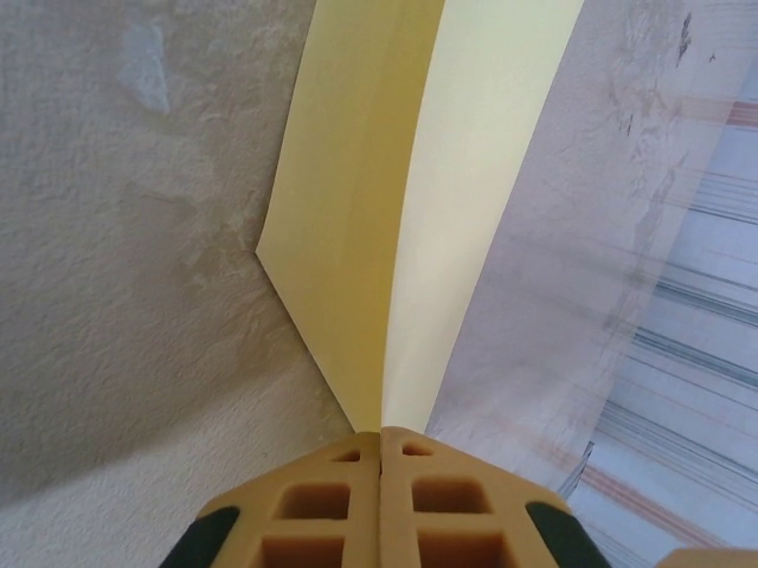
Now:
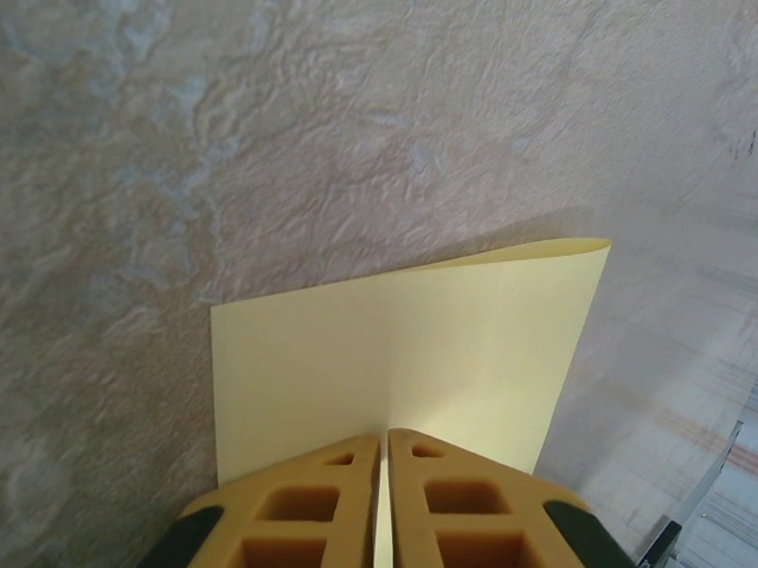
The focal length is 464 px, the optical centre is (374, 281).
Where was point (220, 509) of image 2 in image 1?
on the gripper
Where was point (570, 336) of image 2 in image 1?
[509, 188]
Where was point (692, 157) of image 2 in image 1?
[597, 97]
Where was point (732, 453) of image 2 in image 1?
[584, 472]
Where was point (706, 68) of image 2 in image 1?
[613, 20]
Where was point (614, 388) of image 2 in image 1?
[524, 293]
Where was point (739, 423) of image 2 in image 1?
[591, 443]
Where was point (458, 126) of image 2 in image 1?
out of view
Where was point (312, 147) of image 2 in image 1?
out of view
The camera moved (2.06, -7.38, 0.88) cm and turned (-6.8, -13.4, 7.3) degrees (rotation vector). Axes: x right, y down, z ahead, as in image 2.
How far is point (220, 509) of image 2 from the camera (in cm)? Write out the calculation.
Same point in image 1: it moves with the camera, so can't triangulate
Depth ≈ 6.3 cm
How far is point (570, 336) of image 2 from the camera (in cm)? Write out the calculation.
Same point in image 1: (509, 188)
Lens distortion: small
Without the rotation = (509, 188) rotated by (6.8, 13.4, -7.3) degrees = (626, 89)
Shift in y = 89 − 336 = -247 px
Pixels from centre = 89 − 281 = -192 px
Depth = (focal length × move down − pixels from centre × move ahead) / shift = (464 × (-7.38) − (-192) × 0.88) / (-247) = (-3424.32 − (-168.96)) / (-247) = -3255.36 / (-247) = 13.2 cm
